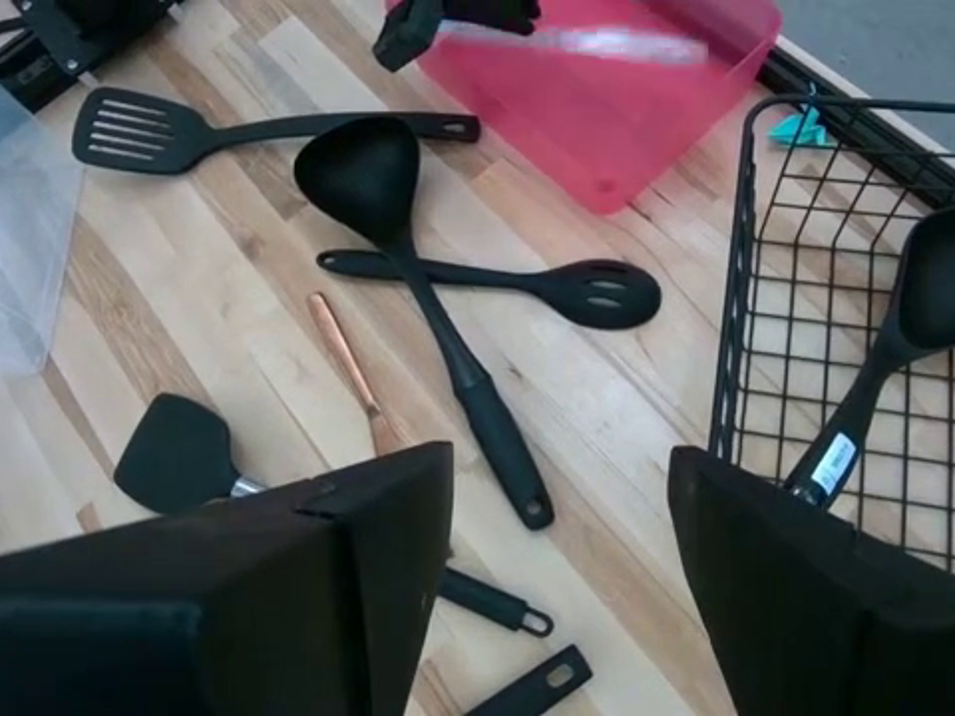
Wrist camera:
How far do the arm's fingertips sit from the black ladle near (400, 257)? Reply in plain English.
The straight-line distance between the gripper tips and the black ladle near (400, 257) is 40 centimeters.
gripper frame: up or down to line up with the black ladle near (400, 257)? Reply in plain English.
To aim directly at the black ladle near (400, 257), the end effector must shift, in its own frame, down.
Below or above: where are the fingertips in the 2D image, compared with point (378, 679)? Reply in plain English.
The fingertips appear above point (378, 679) in the 2D image.
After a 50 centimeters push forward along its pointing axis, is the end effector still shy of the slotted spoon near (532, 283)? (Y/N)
N.
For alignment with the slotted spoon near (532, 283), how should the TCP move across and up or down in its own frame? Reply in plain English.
To line the gripper up with the slotted spoon near (532, 283) in its own frame, it should move 1 centimeter right and 6 centimeters down.
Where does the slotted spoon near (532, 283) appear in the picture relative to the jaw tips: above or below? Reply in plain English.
The slotted spoon near (532, 283) appears above the jaw tips in the picture.
